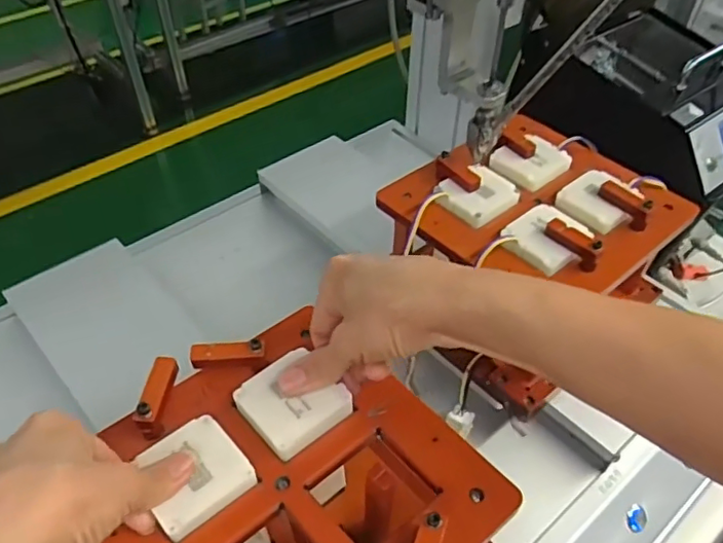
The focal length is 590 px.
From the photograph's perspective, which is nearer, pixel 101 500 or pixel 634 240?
pixel 101 500

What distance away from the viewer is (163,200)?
2.277m

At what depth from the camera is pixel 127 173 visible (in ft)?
7.209

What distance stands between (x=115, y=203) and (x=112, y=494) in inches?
83.84

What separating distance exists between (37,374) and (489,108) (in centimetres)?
43.3

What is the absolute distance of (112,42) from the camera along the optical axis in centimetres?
223.9

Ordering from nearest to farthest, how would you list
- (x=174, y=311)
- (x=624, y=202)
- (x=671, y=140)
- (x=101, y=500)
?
1. (x=101, y=500)
2. (x=624, y=202)
3. (x=174, y=311)
4. (x=671, y=140)

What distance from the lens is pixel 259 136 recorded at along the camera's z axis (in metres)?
2.406

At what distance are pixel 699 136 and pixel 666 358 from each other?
0.468 meters

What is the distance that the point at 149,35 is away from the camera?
2.216 m

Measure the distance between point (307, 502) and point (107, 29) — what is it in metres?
2.308

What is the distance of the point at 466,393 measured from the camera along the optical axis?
48.1 cm

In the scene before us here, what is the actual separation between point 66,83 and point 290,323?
6.596ft

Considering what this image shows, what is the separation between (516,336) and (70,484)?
0.196m

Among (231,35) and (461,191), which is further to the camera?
(231,35)

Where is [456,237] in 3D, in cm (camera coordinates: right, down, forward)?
(7.1, -2.3, 44.2)

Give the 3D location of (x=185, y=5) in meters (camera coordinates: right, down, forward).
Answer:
(-0.679, -1.009, 2.440)

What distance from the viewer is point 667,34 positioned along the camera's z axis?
746 millimetres

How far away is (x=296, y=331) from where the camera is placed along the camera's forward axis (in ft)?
1.210

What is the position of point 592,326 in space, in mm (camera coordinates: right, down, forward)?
(98, 24, 247)

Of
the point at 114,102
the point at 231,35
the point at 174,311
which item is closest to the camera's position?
the point at 174,311

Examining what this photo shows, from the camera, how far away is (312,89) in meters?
2.397
